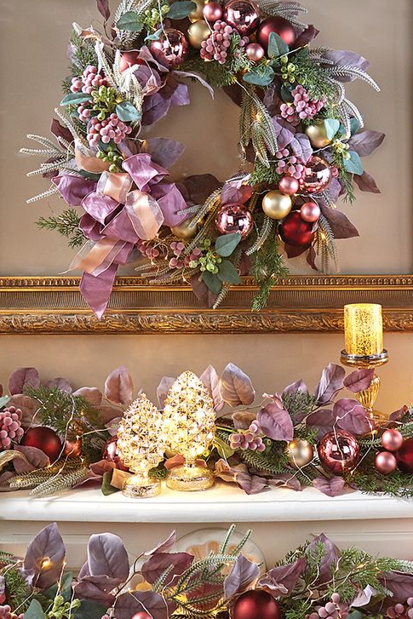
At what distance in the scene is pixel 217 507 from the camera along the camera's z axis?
1.02 m

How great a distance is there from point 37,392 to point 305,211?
0.54m

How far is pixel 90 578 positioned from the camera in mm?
933

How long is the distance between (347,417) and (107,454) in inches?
15.2

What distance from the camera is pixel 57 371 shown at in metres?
1.31

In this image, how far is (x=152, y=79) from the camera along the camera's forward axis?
1.11 m

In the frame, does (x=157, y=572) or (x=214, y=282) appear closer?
(x=157, y=572)

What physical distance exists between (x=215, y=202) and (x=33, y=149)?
362mm

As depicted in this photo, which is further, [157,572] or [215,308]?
[215,308]

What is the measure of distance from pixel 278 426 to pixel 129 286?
39cm

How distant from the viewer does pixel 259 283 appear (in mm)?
1213

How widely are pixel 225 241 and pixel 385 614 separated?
0.60 metres

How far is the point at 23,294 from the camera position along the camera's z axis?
1280mm

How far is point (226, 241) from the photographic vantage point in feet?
3.76

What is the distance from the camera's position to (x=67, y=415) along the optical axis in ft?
3.83

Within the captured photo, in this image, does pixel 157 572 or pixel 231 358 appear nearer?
pixel 157 572

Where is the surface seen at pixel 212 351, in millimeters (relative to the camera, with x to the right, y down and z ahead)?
(11, 78, 1309)

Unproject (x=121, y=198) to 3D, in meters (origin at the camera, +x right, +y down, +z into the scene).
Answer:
(-0.14, -0.18, 1.13)

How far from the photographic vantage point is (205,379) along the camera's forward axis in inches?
46.4

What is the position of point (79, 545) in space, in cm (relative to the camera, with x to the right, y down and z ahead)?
(-19, 35, 105)

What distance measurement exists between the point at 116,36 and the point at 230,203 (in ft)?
1.13
